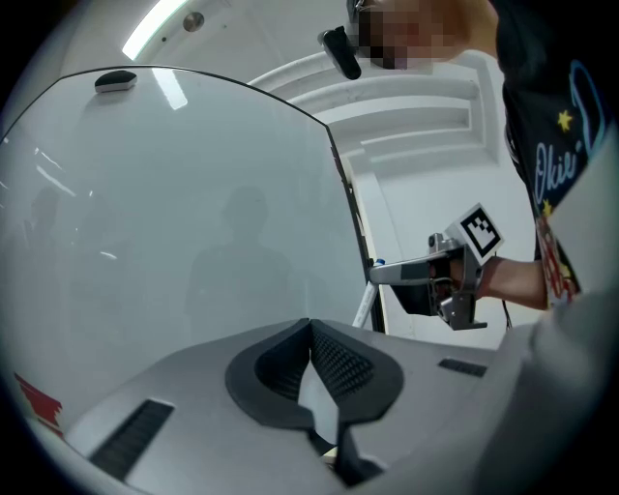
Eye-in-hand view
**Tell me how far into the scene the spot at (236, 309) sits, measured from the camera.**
16.5 cm

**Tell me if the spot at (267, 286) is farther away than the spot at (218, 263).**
Yes

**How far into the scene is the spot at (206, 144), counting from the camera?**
19.7 cm

